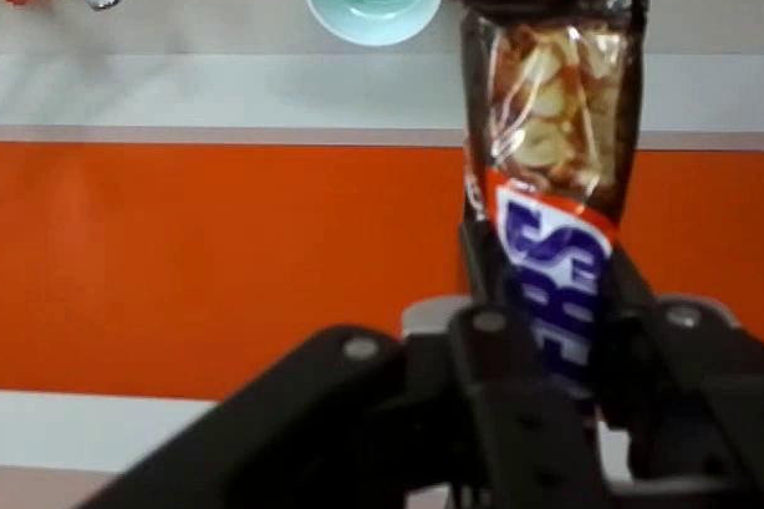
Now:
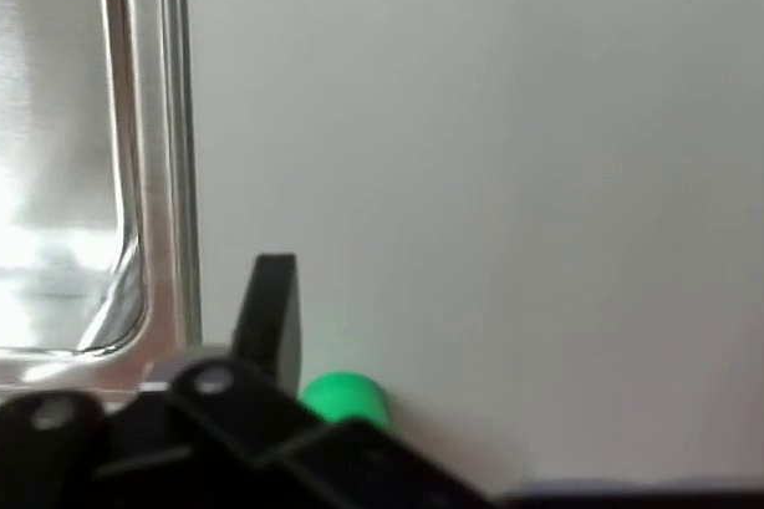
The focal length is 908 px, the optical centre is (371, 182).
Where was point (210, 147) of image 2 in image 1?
out of view
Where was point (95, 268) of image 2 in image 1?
out of view
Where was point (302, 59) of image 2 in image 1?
out of view
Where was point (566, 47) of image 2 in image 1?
out of view
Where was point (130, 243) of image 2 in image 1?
out of view
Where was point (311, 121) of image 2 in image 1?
out of view
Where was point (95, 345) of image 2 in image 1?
out of view
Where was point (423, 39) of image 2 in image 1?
out of view
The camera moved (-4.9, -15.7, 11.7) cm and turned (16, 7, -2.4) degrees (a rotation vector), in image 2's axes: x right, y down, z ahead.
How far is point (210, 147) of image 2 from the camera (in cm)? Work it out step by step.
Same point in image 1: out of view, so can't triangulate
Depth ≈ 52.2 cm
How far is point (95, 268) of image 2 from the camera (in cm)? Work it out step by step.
Same point in image 1: out of view, so can't triangulate
Depth ≈ 63.9 cm
